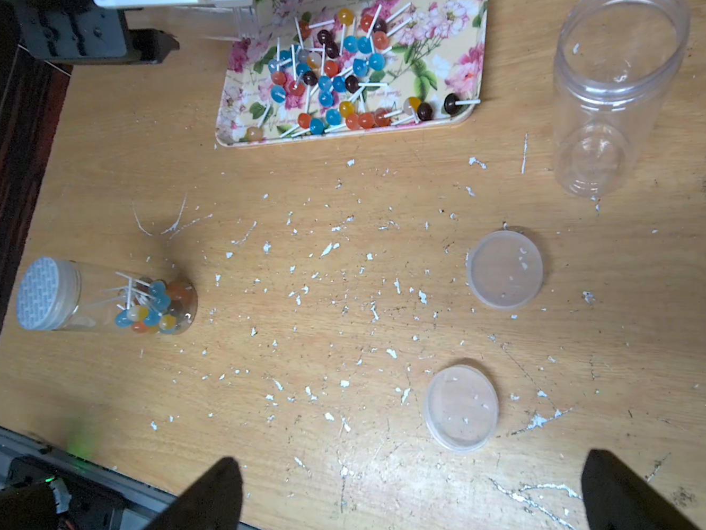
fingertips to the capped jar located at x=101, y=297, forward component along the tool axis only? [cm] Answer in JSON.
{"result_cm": 20.2}
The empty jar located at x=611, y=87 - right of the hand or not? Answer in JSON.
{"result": true}
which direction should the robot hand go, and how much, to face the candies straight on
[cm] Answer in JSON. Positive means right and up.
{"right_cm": -7.7, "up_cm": 9.8}
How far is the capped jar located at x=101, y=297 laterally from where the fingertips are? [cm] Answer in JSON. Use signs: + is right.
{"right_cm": -26.8}
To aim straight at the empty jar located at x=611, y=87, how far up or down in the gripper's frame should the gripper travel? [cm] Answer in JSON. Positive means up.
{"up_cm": 8.5}
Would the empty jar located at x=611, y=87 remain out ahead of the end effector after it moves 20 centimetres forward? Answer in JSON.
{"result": false}
